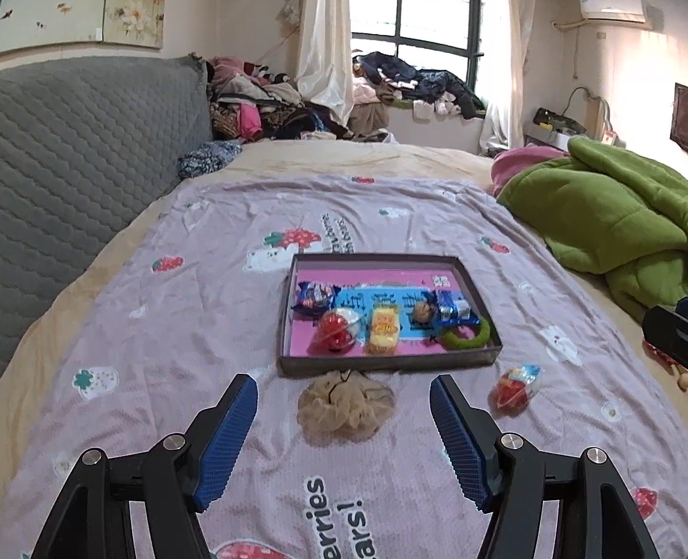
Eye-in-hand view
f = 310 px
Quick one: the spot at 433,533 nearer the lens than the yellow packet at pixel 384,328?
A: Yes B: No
A
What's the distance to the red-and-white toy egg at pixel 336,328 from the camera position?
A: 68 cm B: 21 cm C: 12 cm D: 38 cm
D
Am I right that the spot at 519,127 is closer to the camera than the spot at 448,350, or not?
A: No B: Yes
A
